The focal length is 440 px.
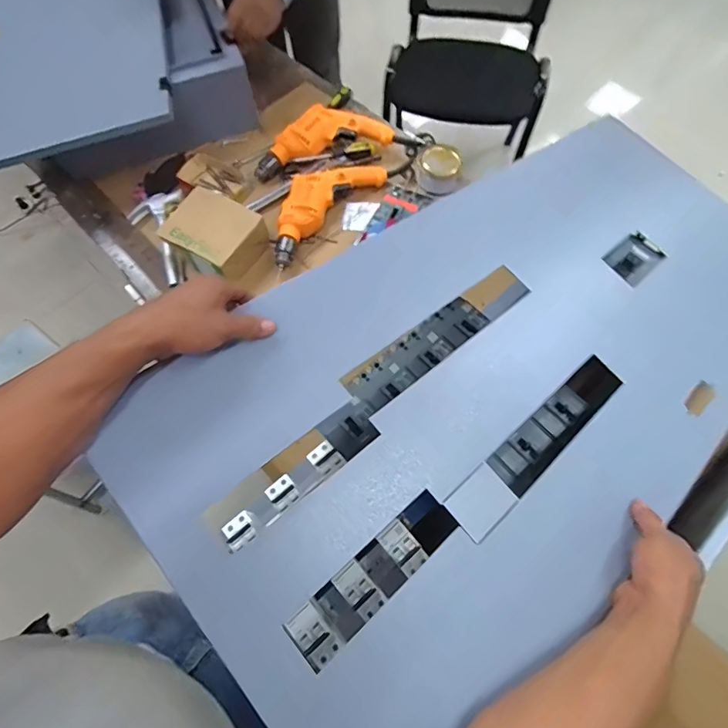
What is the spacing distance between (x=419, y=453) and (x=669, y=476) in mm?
307

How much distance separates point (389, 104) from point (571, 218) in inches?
44.17

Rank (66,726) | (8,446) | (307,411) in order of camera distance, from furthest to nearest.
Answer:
(307,411) → (8,446) → (66,726)

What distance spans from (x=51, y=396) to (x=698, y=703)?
1629mm

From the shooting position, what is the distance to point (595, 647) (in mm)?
377

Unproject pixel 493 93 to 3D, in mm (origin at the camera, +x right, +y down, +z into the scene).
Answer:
(474, -984, 1634)

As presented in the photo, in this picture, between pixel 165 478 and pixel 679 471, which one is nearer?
pixel 165 478

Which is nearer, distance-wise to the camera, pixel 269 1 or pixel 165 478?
pixel 165 478

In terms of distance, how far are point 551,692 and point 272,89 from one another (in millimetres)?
1369

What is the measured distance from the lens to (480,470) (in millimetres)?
470

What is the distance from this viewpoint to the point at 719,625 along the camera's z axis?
4.853 feet

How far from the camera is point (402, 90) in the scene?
62.96 inches

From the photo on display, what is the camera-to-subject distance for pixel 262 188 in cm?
102.4

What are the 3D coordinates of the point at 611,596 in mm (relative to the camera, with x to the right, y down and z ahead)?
(242, 227, 433)

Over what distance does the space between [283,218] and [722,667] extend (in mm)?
1592

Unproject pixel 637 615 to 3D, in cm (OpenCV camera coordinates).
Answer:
(23.8, 21.8, 38.5)

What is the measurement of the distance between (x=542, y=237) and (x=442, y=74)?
118.5 cm

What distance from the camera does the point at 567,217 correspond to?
2.524ft

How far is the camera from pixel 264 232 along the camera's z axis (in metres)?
0.897

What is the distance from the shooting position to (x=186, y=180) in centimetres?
103.6

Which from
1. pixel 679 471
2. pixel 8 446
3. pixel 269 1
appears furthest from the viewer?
pixel 269 1

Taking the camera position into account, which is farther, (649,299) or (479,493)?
(649,299)

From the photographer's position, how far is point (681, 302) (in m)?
0.692
